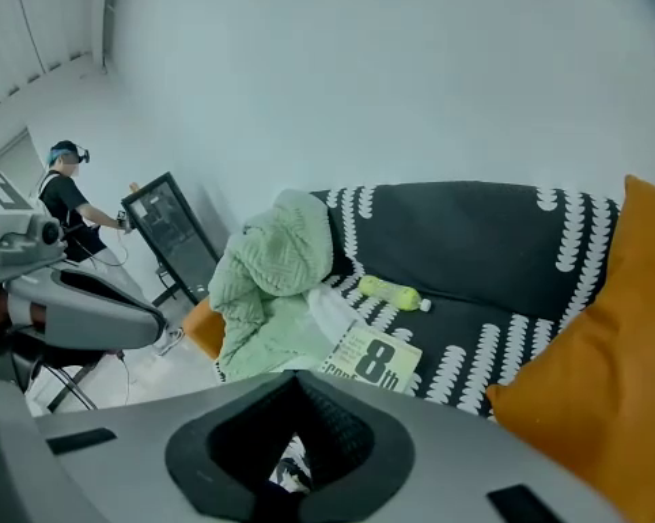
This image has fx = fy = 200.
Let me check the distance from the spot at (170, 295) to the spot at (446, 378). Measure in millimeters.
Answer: 2624 millimeters
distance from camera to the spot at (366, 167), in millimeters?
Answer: 615 millimeters
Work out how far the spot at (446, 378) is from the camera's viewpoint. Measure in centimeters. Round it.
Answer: 38 centimeters
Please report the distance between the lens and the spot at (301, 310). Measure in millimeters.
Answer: 624 millimeters
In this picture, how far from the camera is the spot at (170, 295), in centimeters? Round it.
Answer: 197 centimeters
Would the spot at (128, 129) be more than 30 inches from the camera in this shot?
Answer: yes
